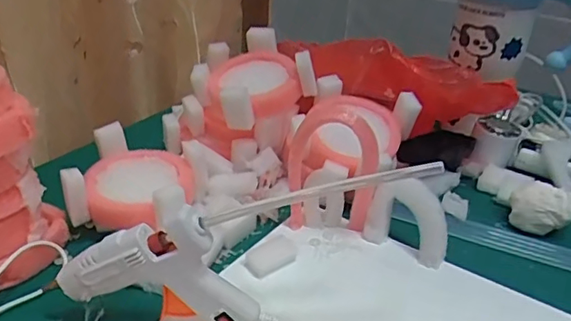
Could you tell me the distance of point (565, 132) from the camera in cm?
70.3

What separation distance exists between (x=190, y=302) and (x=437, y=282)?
22.0 cm

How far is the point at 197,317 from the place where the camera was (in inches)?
15.25

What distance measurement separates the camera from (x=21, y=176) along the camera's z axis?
1.395 ft

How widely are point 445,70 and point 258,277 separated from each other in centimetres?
31.5

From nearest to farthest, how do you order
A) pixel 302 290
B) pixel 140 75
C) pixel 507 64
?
pixel 302 290
pixel 507 64
pixel 140 75

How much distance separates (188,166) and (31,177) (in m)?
0.14

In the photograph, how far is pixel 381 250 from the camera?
497mm

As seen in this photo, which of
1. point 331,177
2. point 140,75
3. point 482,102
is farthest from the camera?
point 140,75

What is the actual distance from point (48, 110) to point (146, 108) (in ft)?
0.75

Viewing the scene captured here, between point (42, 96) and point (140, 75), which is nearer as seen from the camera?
point (42, 96)

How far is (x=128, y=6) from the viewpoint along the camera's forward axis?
0.78 meters

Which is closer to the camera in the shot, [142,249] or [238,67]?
[142,249]

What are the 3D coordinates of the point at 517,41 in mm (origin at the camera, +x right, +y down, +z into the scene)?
(282, -144, 655)

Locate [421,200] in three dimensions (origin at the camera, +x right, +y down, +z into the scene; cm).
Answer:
(11.9, 3.5, 47.2)

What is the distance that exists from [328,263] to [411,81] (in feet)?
0.83

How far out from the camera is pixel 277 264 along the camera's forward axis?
1.530 ft

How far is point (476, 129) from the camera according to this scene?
64.6cm

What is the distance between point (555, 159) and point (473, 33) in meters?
0.17

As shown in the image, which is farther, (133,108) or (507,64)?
(133,108)

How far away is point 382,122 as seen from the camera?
56.8 centimetres

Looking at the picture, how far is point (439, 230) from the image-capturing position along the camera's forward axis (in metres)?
0.48

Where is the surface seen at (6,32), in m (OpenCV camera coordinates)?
(-0.300, -0.137, 0.571)
